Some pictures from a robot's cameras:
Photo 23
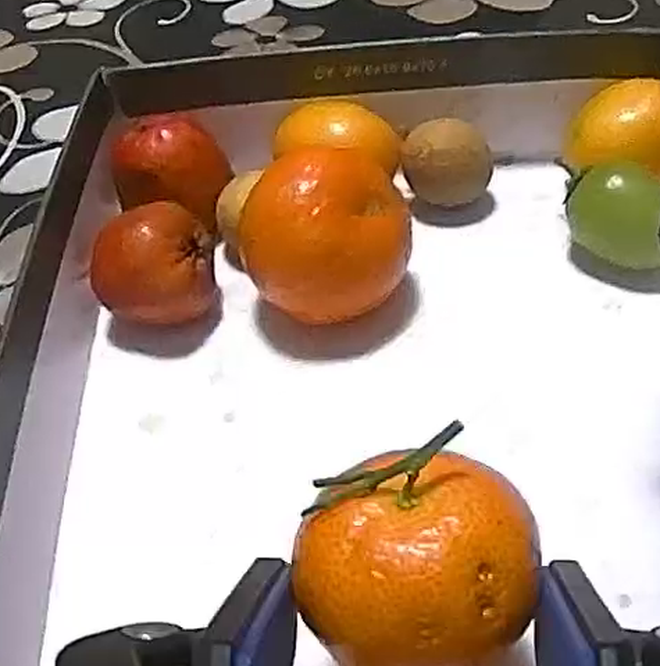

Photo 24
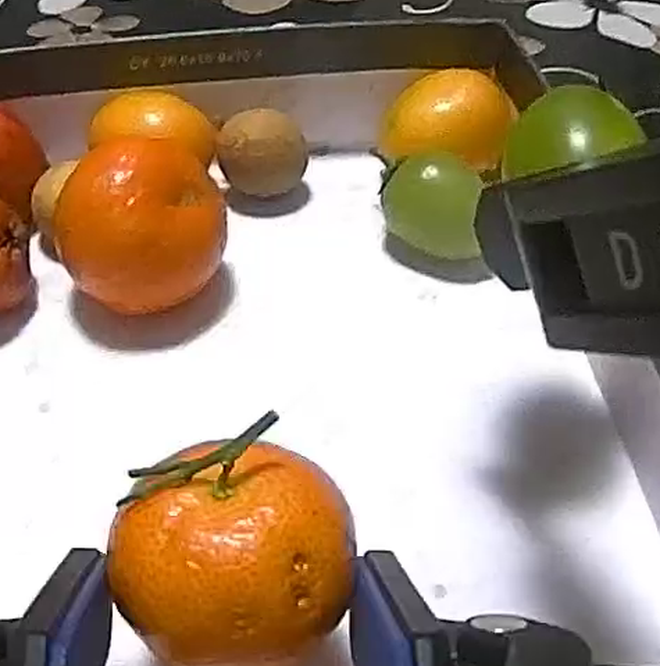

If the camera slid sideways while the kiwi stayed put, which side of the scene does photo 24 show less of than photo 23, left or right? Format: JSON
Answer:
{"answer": "left"}
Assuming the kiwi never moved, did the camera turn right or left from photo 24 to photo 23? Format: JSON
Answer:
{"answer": "left"}
